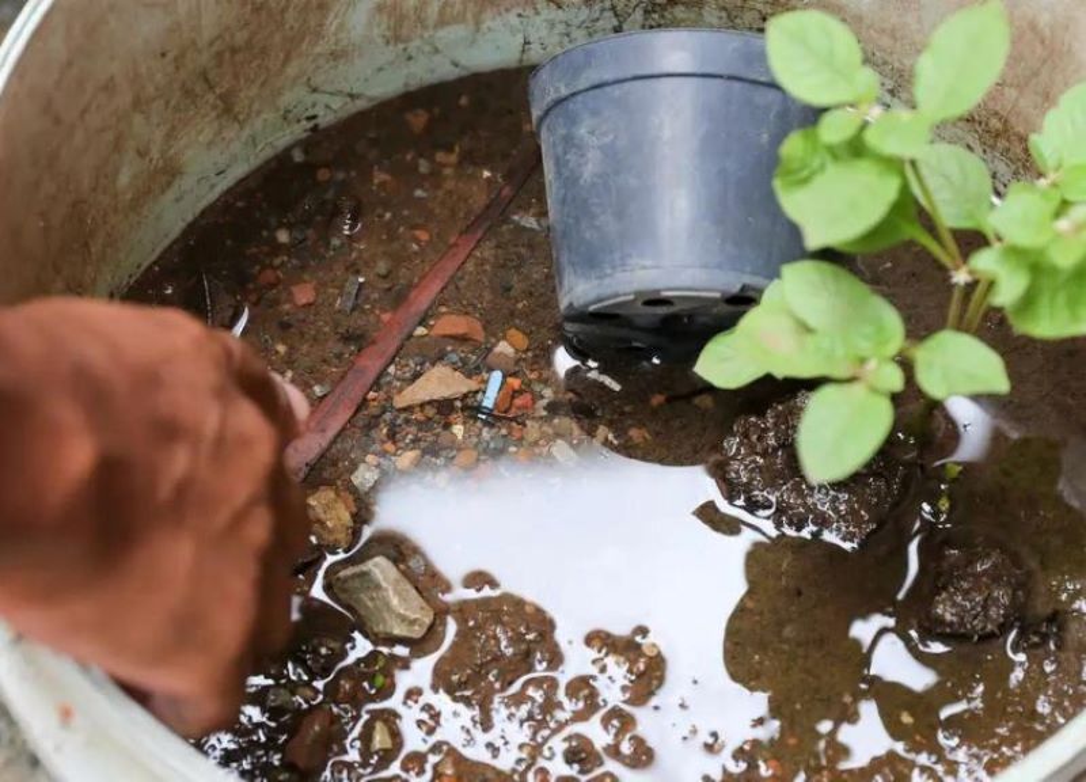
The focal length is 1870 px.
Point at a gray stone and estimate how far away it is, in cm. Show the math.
Position in the image: (383, 600)
Endpoints: (341, 570), (426, 630)
Span in the image = sqrt((426 - 341)^2 + (630 - 570)^2) = 104 px
Real span ≈ 3.3 cm
Depth = focal length * real span / span in the image = 1870 * 3.3 / 104 = 59.3 cm
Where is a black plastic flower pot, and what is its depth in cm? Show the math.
Position in the image: (664, 185)
Endpoints: (653, 353), (672, 30)
Span in the image = sqrt((672 - 653)^2 + (353 - 30)^2) = 324 px
Real span ≈ 10.1 cm
Depth = focal length * real span / span in the image = 1870 * 10.1 / 324 = 58.3 cm
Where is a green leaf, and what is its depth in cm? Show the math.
Position in the image: (840, 201)
Endpoints: (792, 217), (900, 179)
Span in the image = sqrt((900 - 792)^2 + (217 - 179)^2) = 114 px
Real span ≈ 3.0 cm
Depth = focal length * real span / span in the image = 1870 * 3.0 / 114 = 49.2 cm
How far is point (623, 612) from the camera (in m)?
0.592
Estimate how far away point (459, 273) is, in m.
0.651
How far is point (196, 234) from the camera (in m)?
0.662
